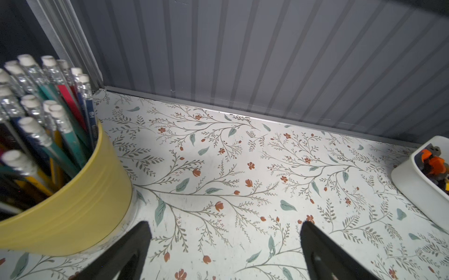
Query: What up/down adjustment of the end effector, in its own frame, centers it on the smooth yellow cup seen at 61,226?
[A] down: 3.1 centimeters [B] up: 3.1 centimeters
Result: [A]
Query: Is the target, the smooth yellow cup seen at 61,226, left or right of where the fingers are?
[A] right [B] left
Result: [B]
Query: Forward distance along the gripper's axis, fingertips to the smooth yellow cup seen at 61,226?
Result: 2.3 centimeters
